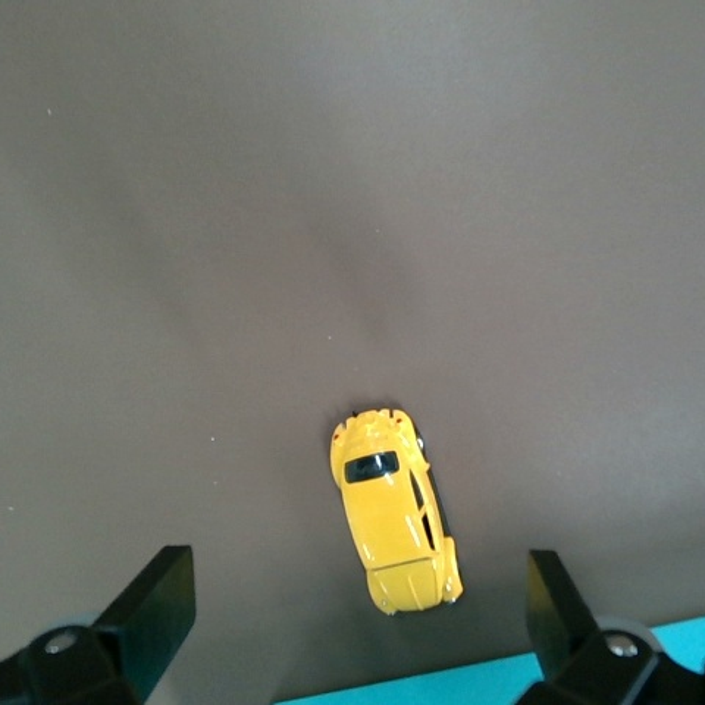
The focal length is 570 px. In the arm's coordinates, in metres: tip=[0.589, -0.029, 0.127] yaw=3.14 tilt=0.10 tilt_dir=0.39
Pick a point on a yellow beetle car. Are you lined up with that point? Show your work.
Yellow beetle car: pixel (404, 544)
Spot straight below the gripper: (398, 445)
Error right in the image ≈ 0.003 m
Error up in the image ≈ -0.046 m
Image right, in the arm's axes = (cos(yaw), sin(yaw)) = (cos(3.14), sin(3.14)) = (-1.000, 0.002)
Image up, in the arm's axes = (-sin(yaw), cos(yaw)) = (-0.002, -1.000)
Move = error right * image right + error up * image up = 0.003 * (-1.000, 0.002) + (-0.046) * (-0.002, -1.000) = (-0.003, 0.046) m
Goal = tip + move = (0.589, -0.029) + (-0.003, 0.046) = (0.586, 0.017) m
Length of the move = sqrt((-0.003)^2 + 0.046^2) = 0.046 m
Lined up (within 0.02 m)? 0.046 >= 0.02, so no
